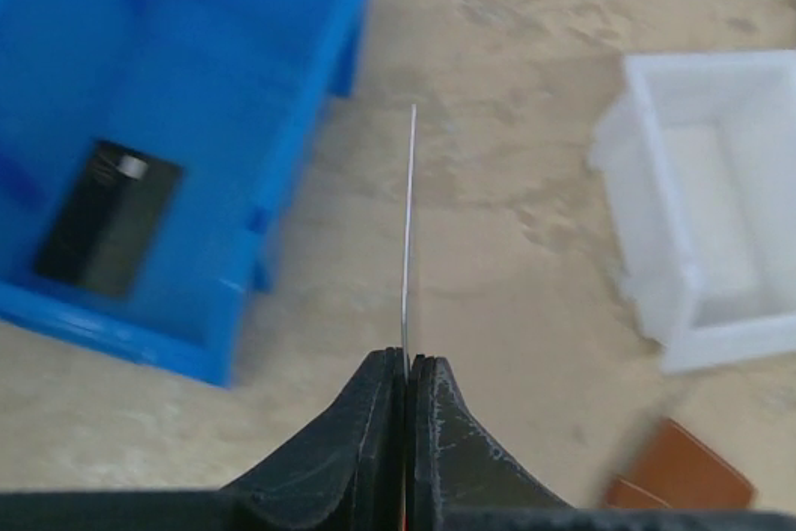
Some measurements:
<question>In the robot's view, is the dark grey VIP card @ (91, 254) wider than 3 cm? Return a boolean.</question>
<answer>True</answer>
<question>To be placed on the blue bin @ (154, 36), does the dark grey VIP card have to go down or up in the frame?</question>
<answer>up</answer>
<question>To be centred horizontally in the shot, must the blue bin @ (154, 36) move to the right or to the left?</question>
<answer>right</answer>
